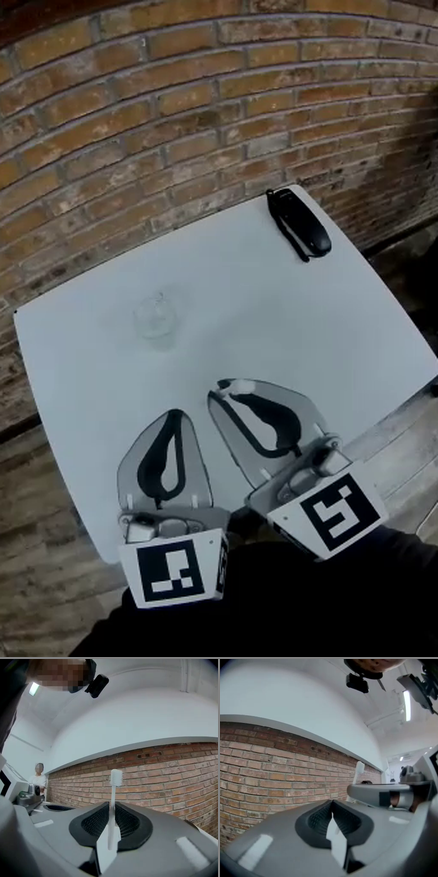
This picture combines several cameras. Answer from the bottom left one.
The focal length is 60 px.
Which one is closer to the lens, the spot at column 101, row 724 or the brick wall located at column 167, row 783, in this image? brick wall located at column 167, row 783
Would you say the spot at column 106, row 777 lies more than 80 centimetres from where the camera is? No.
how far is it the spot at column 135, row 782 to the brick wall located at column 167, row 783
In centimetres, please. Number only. 25.8
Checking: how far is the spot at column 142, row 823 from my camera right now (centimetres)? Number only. 4.2
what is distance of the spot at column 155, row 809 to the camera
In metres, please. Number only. 0.364
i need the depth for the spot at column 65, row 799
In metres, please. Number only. 0.830
